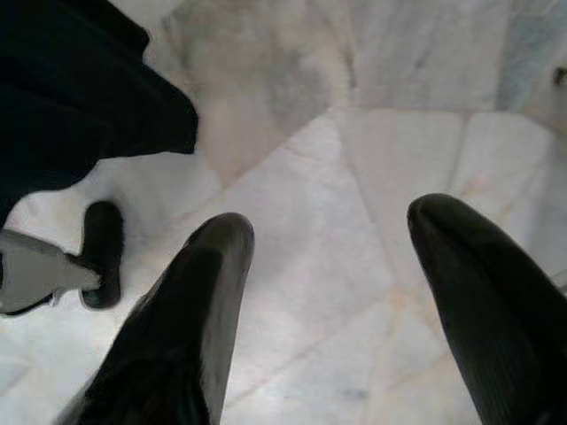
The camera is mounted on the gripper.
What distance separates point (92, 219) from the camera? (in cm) 58.4 centimeters
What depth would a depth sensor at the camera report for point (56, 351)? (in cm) 67.5 centimeters
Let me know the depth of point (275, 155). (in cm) 62.1 centimeters
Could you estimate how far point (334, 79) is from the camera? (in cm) 60.6 centimeters
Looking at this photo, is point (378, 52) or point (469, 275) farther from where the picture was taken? Point (378, 52)
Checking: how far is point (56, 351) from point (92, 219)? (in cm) 29.5 centimeters
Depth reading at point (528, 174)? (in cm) 61.6 centimeters
